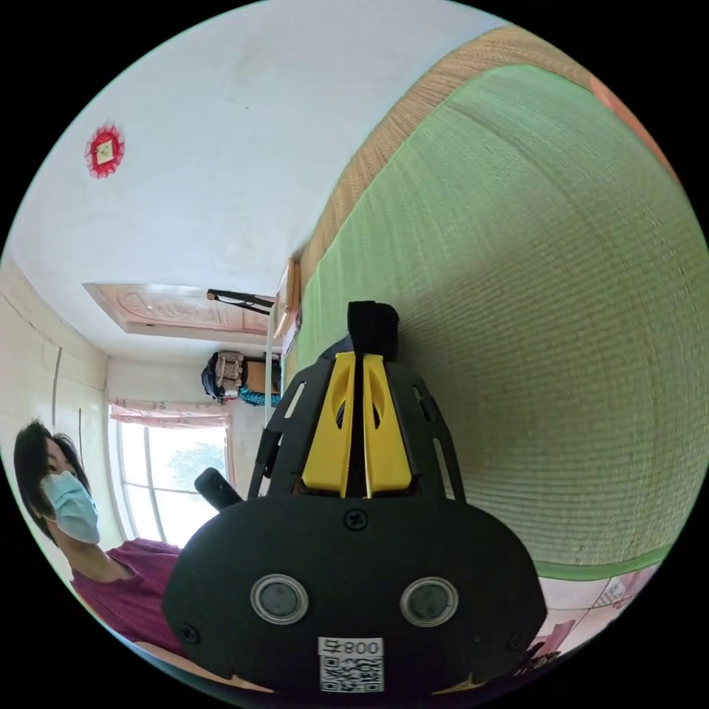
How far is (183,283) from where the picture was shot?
1.278m

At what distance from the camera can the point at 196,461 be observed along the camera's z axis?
294.4cm

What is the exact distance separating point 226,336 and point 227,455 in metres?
2.281

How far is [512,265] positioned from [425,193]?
0.881 feet

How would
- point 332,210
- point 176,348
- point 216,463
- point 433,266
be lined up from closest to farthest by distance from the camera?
point 433,266, point 332,210, point 176,348, point 216,463

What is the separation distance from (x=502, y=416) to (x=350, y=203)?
81.7 cm

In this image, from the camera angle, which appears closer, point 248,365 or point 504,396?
point 504,396

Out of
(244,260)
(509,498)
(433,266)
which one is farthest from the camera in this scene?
(244,260)

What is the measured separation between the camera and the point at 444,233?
30.4 cm

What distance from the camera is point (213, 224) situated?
2.843ft

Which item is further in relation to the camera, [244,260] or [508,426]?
[244,260]

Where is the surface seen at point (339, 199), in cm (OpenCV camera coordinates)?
(-8.7, -69.9, 74.3)

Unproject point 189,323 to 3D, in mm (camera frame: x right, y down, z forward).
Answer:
(-2197, -469, 2120)

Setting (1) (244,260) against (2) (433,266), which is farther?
(1) (244,260)

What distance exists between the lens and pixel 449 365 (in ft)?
0.964

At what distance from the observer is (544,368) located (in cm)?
17.2

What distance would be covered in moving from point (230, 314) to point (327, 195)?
183.2 centimetres

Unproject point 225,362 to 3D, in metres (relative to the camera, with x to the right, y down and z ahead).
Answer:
(-1.963, 0.051, 2.671)

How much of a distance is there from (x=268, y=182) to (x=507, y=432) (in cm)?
123.6

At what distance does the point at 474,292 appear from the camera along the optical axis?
259 mm

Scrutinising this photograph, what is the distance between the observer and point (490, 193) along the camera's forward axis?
21.4cm

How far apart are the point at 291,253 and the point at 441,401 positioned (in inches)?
52.85

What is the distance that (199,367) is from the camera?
10.436ft
